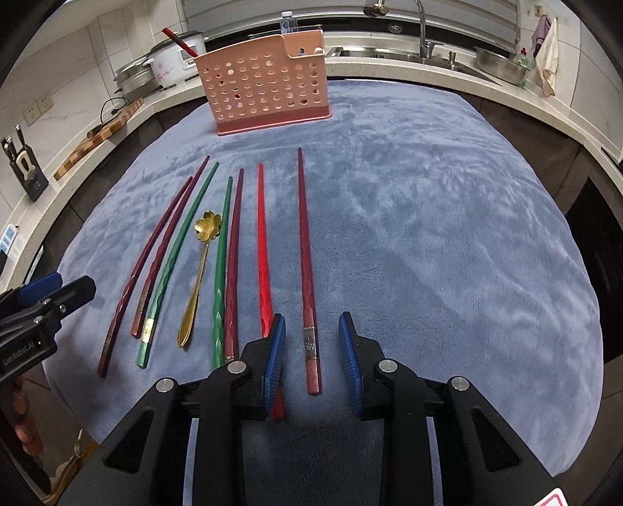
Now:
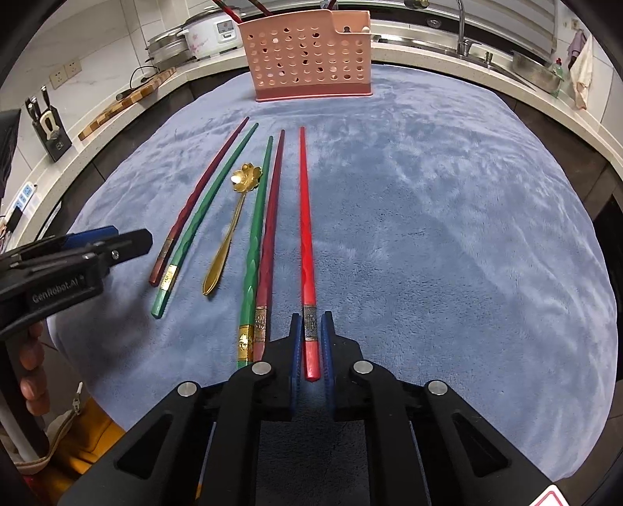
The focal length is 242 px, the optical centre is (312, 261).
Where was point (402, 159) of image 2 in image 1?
[358, 188]
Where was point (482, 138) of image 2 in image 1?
[443, 151]
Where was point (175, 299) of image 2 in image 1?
[156, 351]
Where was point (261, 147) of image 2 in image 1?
[221, 190]
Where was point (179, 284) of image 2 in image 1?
[158, 337]
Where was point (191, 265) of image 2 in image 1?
[166, 318]
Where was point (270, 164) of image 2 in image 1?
[230, 209]
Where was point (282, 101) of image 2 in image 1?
[242, 133]
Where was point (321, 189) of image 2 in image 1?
[277, 232]
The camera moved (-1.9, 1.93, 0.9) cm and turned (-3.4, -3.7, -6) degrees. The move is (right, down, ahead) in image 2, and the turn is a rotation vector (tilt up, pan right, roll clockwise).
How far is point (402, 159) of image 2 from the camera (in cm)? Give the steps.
Match in image 1: (358, 188)
Lens distortion: too large to triangulate
Estimated depth ≈ 19.1 cm
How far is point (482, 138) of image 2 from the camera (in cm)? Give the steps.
Match in image 1: (443, 151)
Lens distortion: too large to triangulate
Estimated depth ≈ 20.4 cm
